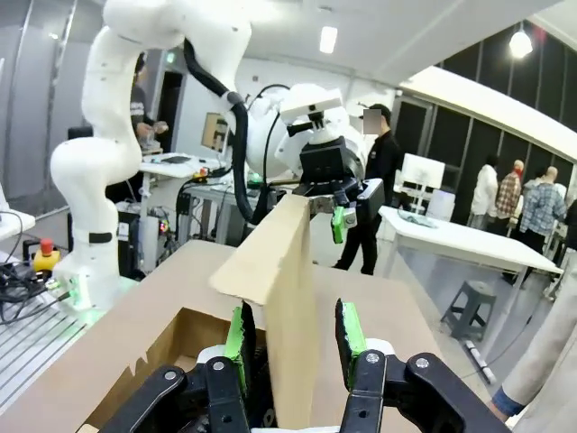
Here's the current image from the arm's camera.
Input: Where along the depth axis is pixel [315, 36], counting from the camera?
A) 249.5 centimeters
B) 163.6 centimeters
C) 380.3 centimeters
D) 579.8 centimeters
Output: C) 380.3 centimeters
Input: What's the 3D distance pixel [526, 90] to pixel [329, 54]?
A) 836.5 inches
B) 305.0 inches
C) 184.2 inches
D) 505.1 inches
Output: C) 184.2 inches
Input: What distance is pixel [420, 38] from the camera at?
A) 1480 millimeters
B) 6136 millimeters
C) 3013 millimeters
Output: C) 3013 millimeters
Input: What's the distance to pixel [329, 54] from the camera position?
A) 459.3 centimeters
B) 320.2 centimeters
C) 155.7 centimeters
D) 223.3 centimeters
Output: A) 459.3 centimeters
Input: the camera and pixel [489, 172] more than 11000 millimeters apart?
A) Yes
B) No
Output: B) No
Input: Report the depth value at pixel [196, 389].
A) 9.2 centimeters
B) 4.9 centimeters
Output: A) 9.2 centimeters
